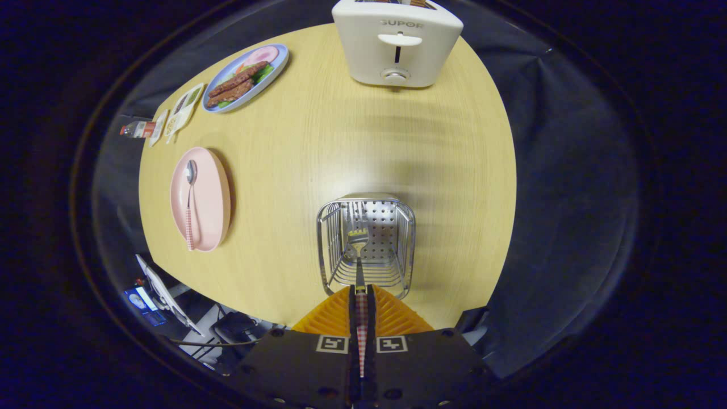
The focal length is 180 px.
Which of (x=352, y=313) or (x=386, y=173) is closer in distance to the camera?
(x=352, y=313)

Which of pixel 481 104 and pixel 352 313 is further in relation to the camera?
pixel 481 104

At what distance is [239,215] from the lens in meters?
0.247

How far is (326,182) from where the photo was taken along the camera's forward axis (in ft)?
0.767

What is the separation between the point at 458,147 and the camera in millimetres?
220

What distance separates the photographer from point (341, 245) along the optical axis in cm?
23.8

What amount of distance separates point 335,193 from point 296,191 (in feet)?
0.186

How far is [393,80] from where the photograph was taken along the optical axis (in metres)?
0.173

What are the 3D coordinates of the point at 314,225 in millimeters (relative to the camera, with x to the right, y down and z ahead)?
(-75, 27, 244)

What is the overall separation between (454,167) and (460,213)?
0.236 feet

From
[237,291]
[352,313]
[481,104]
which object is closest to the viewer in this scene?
[352,313]

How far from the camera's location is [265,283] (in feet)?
0.873

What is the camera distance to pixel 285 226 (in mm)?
247

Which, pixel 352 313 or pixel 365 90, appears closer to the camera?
pixel 352 313

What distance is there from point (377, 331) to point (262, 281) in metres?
0.287

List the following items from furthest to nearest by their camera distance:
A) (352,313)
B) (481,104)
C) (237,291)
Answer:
(237,291) → (481,104) → (352,313)

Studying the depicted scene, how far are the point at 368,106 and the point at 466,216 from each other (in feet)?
0.732

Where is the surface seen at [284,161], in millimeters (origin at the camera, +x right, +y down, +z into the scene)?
(-119, -77, 232)

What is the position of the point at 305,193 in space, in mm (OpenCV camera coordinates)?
(-85, -23, 238)

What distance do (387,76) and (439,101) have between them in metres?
0.095

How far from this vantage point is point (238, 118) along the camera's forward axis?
0.220 m

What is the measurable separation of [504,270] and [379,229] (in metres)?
0.536

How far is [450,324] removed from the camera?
260 millimetres
